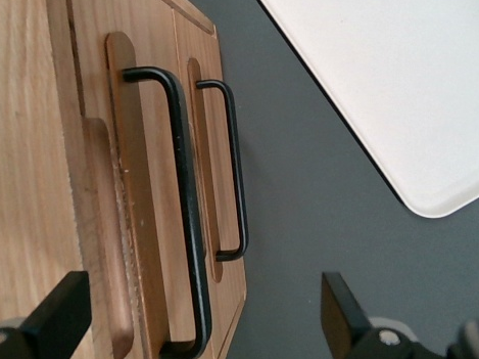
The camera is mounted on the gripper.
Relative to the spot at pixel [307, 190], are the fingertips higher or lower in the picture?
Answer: The fingertips are lower in the picture.
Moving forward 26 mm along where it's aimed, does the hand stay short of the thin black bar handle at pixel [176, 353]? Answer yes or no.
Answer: Yes.
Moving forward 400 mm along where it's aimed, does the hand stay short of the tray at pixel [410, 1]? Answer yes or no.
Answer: No.
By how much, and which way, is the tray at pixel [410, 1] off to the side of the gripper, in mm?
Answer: 210 mm right, roughly.
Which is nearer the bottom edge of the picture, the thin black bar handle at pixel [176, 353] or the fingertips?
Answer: The thin black bar handle at pixel [176, 353] is nearer the bottom of the picture than the fingertips.
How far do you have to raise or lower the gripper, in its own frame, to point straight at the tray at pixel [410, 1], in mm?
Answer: The up/down offset of the tray at pixel [410, 1] from the tool axis, in gripper coordinates, is 173 mm up.
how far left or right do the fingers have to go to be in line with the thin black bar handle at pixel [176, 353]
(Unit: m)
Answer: 0.019 m left to line up with the thin black bar handle at pixel [176, 353].
